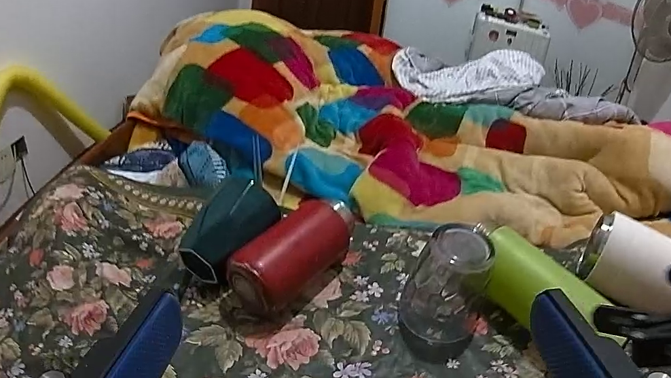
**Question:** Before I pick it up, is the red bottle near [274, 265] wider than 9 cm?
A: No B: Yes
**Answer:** A: No

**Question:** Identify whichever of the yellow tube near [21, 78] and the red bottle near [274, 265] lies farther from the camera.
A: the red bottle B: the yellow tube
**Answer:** B: the yellow tube

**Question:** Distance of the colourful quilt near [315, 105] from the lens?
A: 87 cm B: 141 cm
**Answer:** A: 87 cm

